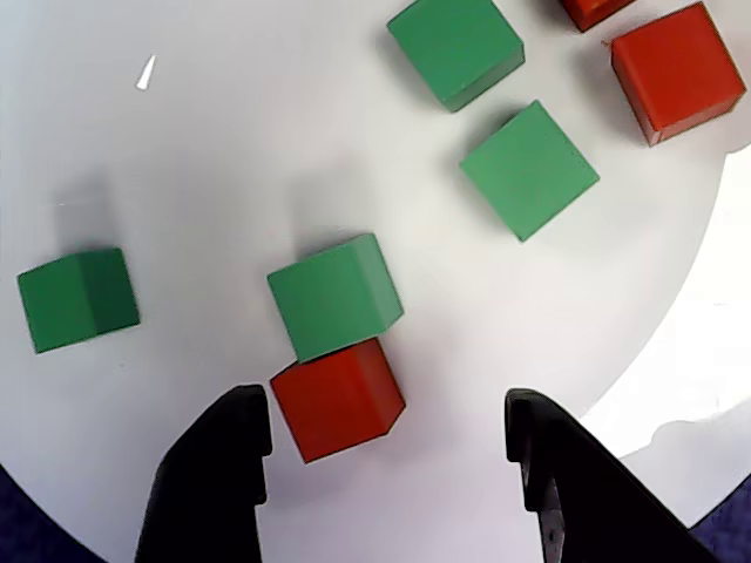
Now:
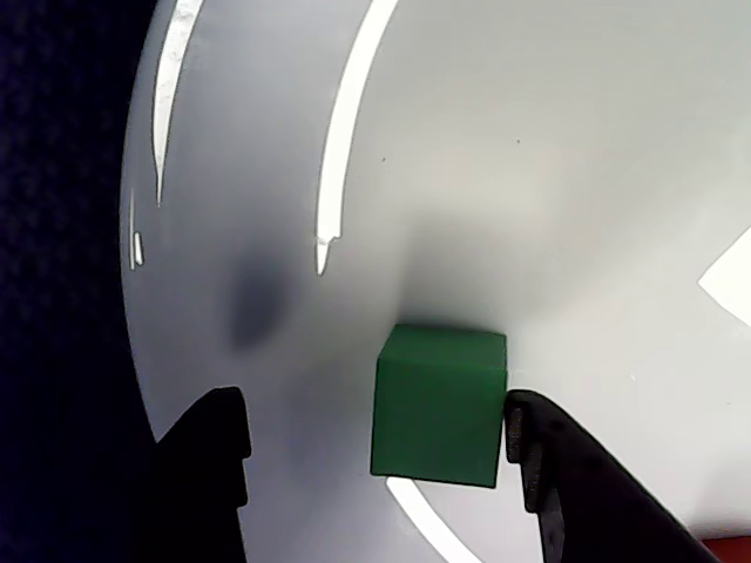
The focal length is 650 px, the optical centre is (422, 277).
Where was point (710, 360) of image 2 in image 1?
[268, 222]
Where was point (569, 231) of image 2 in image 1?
[157, 186]
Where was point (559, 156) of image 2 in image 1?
[141, 150]
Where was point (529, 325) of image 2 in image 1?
[157, 247]
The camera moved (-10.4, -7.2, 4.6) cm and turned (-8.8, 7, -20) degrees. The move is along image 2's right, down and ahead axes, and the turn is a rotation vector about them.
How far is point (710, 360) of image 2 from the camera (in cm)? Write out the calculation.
In image 1: (268, 222)
Lens distortion: too large to triangulate
Depth by eye ≈ 11.2 cm
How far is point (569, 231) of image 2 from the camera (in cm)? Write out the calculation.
In image 1: (157, 186)
Lens distortion: too large to triangulate
Depth by eye ≈ 10.9 cm
